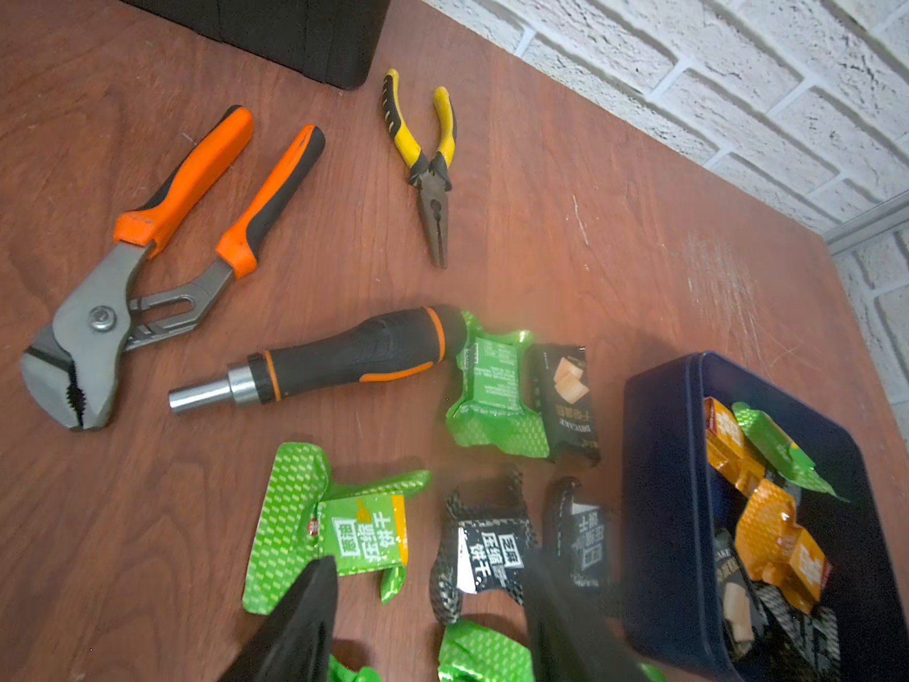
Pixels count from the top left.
Q1. If the camera turned away from the storage box near (678,498) by mistake, from which edge of the view would the storage box near (678,498) leave, left or right?
A1. Right

Q2. To get rid of the part of the storage box near (678,498) with a single half-width crop, which side should I cut away, left or right?
A2. Right

